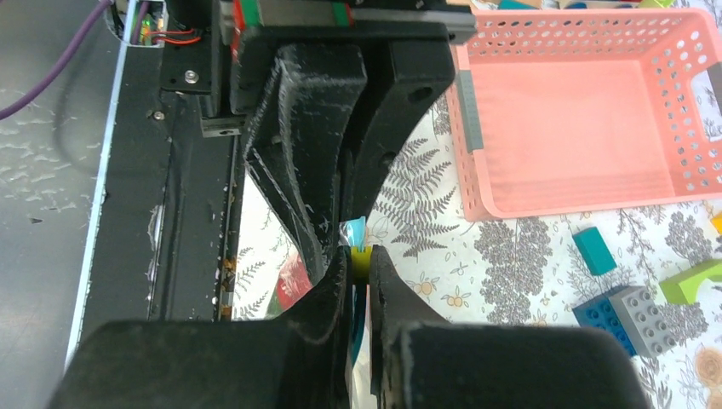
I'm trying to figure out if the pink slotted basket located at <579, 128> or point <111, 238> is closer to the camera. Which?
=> Point <111, 238> sits closer.
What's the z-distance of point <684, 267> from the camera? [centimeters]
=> Point <684, 267> sits about 42.6 cm away.
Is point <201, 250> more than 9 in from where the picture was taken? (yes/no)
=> yes
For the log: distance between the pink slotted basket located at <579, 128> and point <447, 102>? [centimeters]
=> It comes to 16.8 cm.
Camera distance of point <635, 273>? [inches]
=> About 16.4 in from the camera.
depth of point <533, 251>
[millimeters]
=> That's 409 mm.
